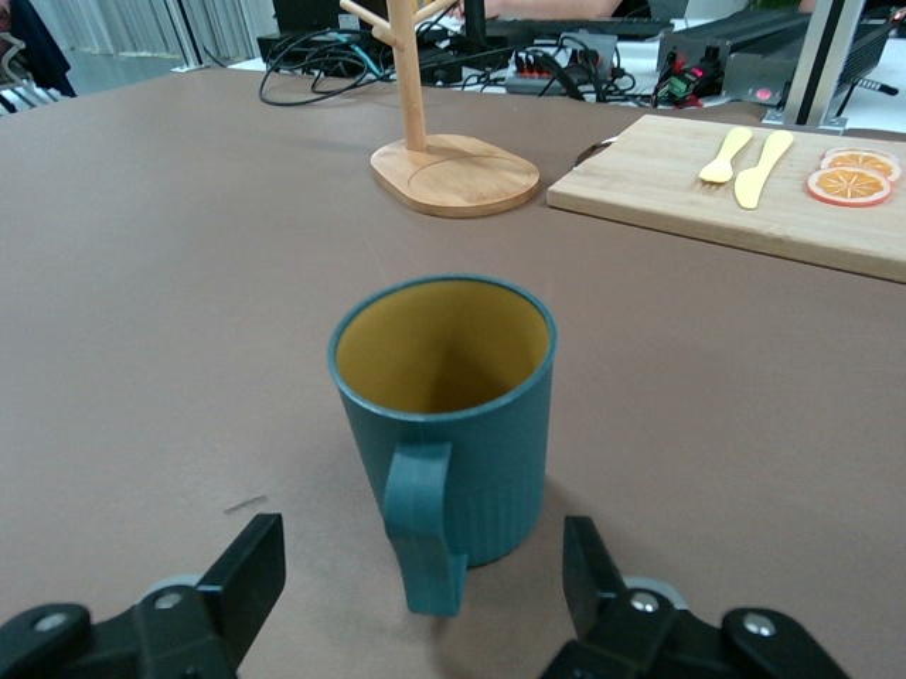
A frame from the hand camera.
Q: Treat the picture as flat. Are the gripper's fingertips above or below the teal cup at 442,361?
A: below
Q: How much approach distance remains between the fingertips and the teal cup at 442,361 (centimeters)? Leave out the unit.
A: 9.6
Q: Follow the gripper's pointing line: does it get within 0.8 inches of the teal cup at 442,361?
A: no
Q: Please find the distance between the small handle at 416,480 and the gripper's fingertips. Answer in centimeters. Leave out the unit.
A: 2.2
